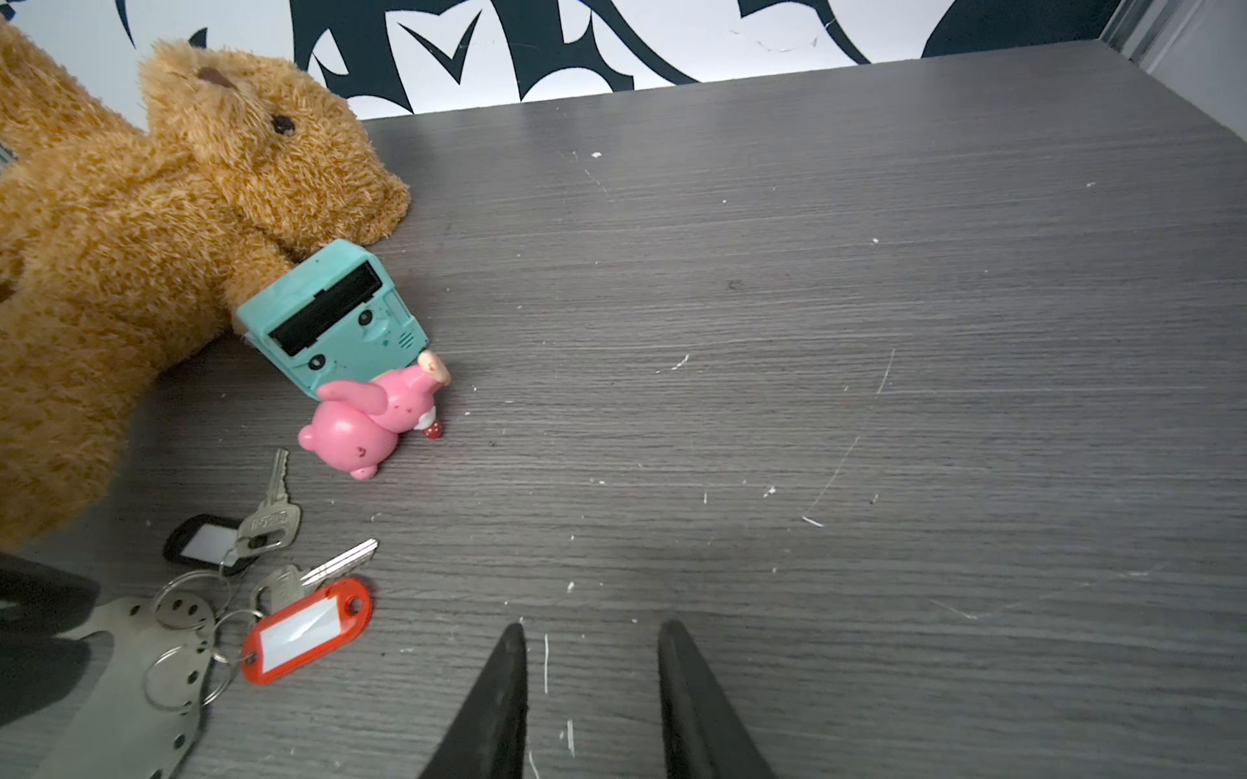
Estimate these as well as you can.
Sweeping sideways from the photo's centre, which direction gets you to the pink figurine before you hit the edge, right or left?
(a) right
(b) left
(b)
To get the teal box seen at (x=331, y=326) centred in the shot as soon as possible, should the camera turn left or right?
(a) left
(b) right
(a)
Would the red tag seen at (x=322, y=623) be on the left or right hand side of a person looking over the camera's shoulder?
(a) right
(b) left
(b)
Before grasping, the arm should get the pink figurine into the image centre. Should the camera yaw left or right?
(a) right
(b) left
(b)
